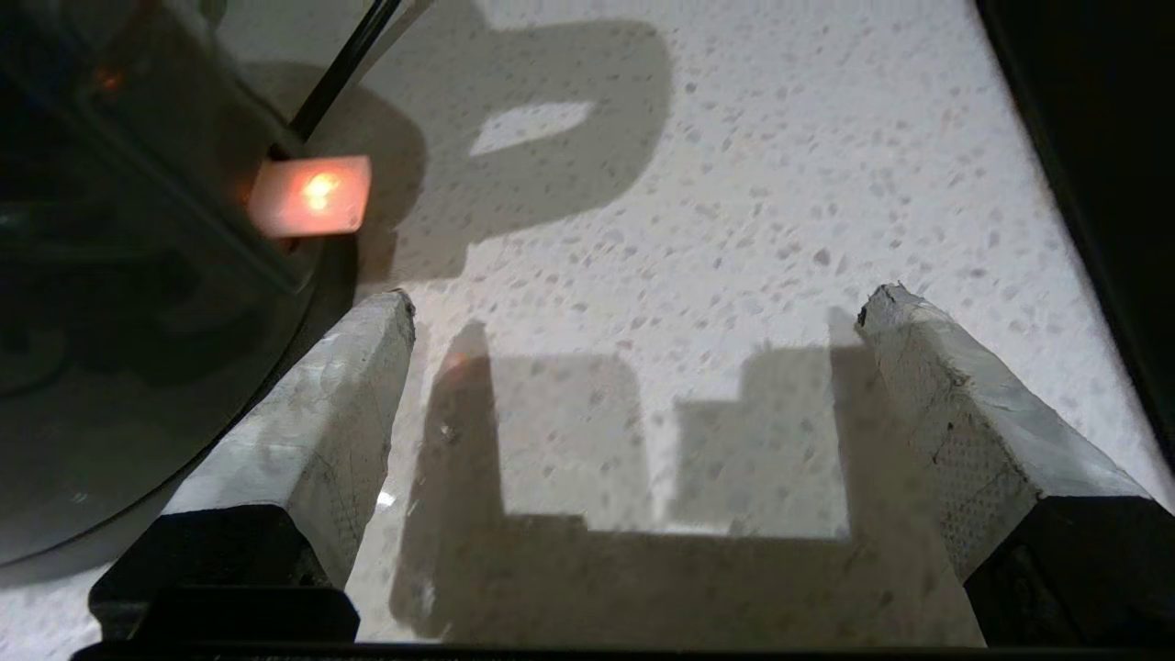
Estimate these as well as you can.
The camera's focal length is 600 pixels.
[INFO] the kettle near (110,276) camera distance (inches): 4.0
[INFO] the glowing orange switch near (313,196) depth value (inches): 4.9
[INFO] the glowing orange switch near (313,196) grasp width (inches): 0.6
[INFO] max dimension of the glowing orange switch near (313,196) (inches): 1.0
